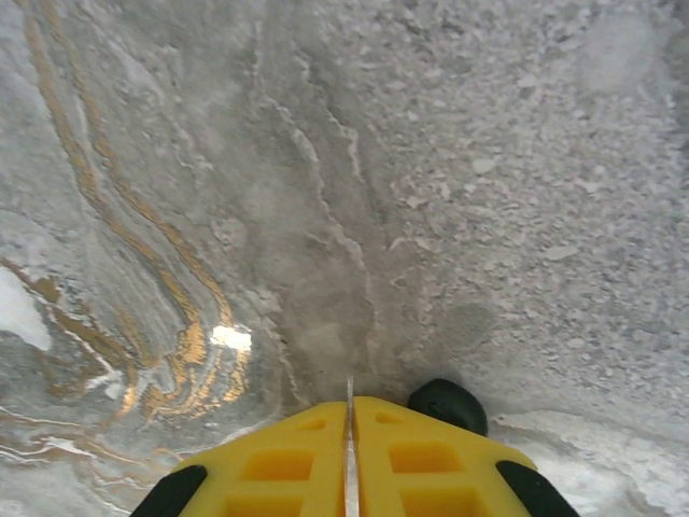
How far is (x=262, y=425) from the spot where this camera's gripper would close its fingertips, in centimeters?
2.1

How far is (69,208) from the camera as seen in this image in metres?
0.080

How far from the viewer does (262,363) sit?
3.55 inches

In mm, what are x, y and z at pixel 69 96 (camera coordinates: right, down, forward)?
(-49, -29, 74)

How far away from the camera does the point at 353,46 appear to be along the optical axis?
2.74 inches

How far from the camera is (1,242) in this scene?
0.083 meters

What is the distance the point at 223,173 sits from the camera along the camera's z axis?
7.7 centimetres

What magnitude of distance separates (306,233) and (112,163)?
3.8 cm

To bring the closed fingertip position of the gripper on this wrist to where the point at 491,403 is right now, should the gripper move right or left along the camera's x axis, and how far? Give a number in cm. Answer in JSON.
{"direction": "right", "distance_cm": 3.1}

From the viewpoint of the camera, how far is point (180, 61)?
0.071 m

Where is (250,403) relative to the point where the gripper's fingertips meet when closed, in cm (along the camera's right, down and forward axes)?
(-2.2, -0.3, 0.0)

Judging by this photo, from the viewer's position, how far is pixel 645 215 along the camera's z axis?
0.077 meters

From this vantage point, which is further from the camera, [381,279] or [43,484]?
[43,484]

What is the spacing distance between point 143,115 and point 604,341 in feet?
0.326

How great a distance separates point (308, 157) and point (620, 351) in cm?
7.5

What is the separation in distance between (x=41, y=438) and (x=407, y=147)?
0.352 ft

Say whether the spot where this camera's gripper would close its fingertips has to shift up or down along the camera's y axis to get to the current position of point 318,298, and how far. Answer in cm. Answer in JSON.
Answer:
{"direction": "up", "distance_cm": 2.7}

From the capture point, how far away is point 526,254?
0.263 feet

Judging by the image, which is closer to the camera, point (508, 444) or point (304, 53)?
point (304, 53)

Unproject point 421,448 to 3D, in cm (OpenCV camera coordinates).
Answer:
(1.3, 3.2, 7.1)

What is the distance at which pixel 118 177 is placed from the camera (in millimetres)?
78

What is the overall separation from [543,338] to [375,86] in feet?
0.196

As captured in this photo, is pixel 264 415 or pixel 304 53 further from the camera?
pixel 264 415

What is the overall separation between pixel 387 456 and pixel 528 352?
0.129 ft

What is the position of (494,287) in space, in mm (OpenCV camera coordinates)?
(29, 6, 83)
